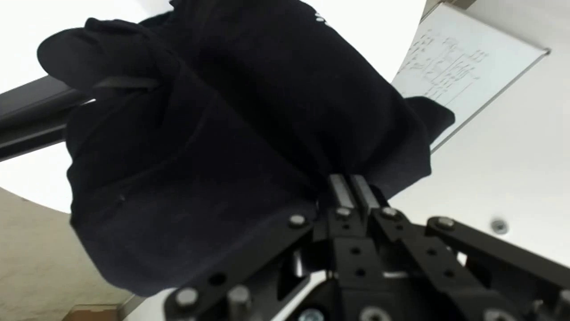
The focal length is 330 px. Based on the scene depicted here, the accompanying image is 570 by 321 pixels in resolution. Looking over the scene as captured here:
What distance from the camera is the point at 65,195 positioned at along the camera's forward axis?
2.078 ft

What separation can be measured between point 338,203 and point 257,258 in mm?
54

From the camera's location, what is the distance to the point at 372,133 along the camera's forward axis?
0.583ft

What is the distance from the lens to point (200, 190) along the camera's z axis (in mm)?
186

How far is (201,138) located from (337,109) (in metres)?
0.078

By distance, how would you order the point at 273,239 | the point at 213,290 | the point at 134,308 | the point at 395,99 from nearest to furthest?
the point at 213,290
the point at 273,239
the point at 395,99
the point at 134,308

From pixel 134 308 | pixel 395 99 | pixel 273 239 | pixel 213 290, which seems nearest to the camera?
pixel 213 290

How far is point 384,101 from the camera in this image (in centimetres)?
17.9

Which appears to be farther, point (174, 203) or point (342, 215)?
point (174, 203)

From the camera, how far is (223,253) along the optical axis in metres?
0.185

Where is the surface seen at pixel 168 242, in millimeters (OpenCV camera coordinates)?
(-67, 46, 186)

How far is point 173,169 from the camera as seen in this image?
0.185 m

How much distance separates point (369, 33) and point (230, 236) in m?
0.642

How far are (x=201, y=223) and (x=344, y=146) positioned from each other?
0.297ft

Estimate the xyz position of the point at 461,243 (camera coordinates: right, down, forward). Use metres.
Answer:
(0.060, 0.028, 0.113)

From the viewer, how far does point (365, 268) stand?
91 mm

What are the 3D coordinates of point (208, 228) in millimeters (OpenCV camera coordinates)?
(-44, 38, 185)

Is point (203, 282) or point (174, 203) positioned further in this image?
point (174, 203)

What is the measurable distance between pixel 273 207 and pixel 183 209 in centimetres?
5.1

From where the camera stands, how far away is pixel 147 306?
8.807ft

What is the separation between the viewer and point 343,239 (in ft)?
0.343

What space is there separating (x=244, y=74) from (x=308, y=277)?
4.71 inches

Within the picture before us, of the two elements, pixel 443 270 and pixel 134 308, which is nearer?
pixel 443 270
